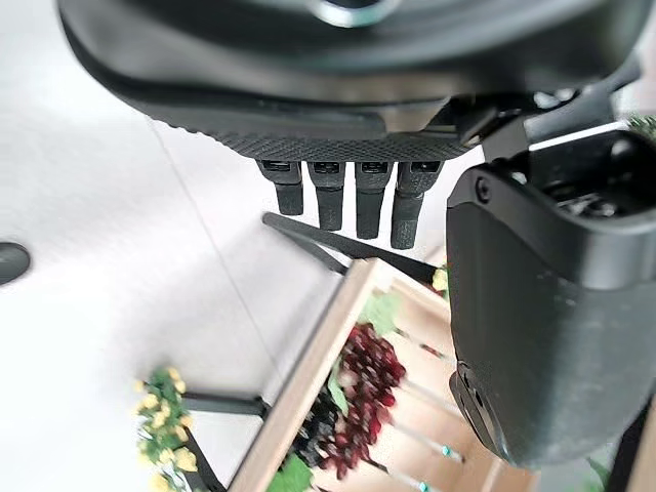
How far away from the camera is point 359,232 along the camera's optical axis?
184 mm

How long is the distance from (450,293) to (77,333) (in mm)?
670

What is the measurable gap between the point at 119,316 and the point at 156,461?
25.9 centimetres

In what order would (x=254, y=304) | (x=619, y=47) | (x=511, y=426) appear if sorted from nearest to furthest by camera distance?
(x=619, y=47) → (x=511, y=426) → (x=254, y=304)

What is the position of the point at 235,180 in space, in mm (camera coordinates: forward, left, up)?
(654, 226, 160)

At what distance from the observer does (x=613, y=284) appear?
45 millimetres

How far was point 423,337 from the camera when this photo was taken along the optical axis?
50.5 cm

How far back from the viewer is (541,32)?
0.128 feet

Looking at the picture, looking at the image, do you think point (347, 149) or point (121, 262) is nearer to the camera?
point (347, 149)

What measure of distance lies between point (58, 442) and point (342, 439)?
53.0 centimetres

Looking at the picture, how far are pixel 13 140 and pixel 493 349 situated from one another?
64.3 centimetres

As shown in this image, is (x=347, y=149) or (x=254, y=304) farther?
(x=254, y=304)

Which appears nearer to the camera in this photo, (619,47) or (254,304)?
(619,47)

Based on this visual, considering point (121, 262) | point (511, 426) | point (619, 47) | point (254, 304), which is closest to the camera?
point (619, 47)

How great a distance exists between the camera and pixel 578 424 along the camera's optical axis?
6.2cm

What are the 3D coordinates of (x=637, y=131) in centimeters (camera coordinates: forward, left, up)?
(4.7, -4.5, 1.9)

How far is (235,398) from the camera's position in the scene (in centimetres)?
78.6

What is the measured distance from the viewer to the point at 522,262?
0.184ft

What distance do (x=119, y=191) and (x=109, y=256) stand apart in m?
0.115

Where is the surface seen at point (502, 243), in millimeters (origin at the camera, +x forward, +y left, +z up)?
(61, -31, 3)

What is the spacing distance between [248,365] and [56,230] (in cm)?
48.8

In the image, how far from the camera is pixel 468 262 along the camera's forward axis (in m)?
0.074

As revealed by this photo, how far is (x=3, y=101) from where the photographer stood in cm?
41.5
